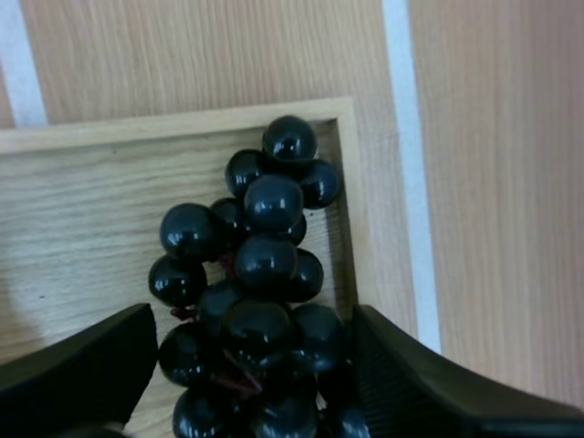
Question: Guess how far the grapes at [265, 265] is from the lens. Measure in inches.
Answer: approximately 4.5 in

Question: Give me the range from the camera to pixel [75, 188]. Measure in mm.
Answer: approximately 142 mm

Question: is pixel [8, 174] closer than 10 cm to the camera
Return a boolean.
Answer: false

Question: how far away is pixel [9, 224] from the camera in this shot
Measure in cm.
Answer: approximately 14.0 cm

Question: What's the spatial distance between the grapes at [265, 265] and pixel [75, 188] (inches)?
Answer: approximately 3.5 in

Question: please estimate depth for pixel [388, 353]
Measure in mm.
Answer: approximately 82 mm

